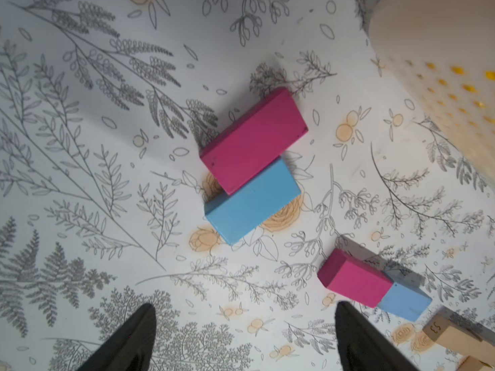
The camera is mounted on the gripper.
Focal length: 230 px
Left or right of the claw is the tan block near <472, 370>? Tell me briefly. right
What's the planar correction from the current tool axis to the magenta wooden block near <271, 126>? Answer in a sentence. Move 2 centimeters to the right and 6 centimeters up.
How much do I need to move up or down, in my own frame, to center the gripper on the blue block near <237, 212>? Tell me briefly. Just 1 centimeter up.
After going 13 centimeters forward, am I still short of the blue block near <237, 212>? (Y/N) N.
How far ahead of the fingertips is the tan block near <472, 370>, measured along the gripper's pointing direction? Tell me briefly. About 9 centimeters, forward only.
What vertical offset, in the gripper frame, lies between the tan block near <472, 370> and the gripper's approach axis? Answer in a sentence. Jog 24 centimeters down.
If the end effector travels 10 centimeters straight along where it's pointed, does it stop short of the magenta wooden block near <271, 126>? (Y/N) N.
